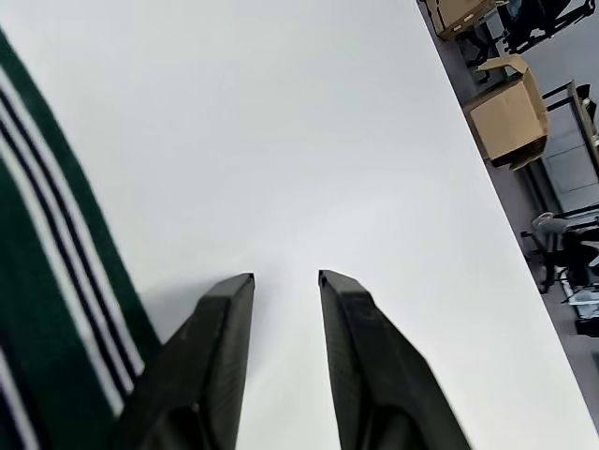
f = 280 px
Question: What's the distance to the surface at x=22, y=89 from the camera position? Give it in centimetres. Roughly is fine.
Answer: About 9 cm.

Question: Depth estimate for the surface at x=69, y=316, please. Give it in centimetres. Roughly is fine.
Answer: The surface at x=69, y=316 sits about 8 cm away.

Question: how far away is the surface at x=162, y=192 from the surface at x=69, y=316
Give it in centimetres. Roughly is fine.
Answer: 5 cm or so.

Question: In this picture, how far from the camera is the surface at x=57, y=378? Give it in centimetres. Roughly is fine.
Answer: It's about 8 cm away.

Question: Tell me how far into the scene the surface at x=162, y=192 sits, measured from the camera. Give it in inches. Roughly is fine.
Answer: Approximately 4 in.

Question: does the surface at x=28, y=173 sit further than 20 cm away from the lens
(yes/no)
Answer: no

